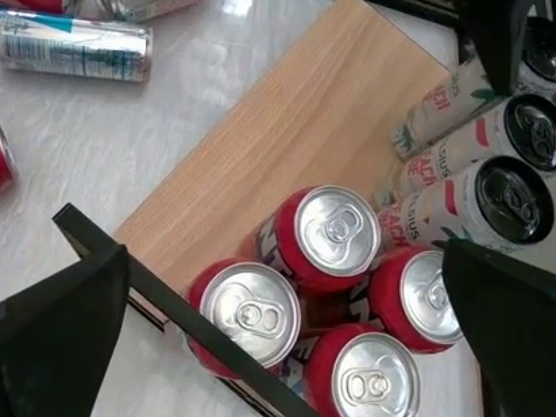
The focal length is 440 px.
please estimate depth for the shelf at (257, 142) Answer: 39.2 centimetres
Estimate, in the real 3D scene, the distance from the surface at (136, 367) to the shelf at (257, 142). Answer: 21.5 centimetres
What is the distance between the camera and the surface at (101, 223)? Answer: 37.2 centimetres
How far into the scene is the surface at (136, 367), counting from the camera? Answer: 34.8 centimetres
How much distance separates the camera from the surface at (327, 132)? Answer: 42.1 centimetres
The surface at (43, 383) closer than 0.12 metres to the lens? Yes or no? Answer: yes
